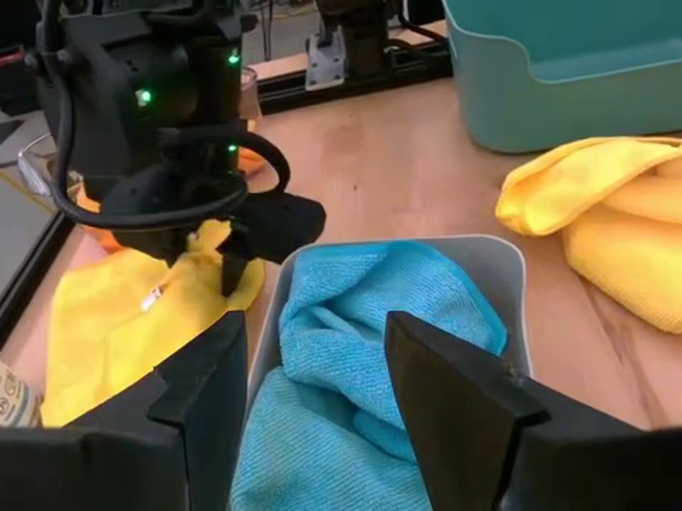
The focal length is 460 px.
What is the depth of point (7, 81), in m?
3.369
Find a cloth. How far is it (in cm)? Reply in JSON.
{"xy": [630, 193], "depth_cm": 29.8}
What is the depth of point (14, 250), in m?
2.211
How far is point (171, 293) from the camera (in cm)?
35.6
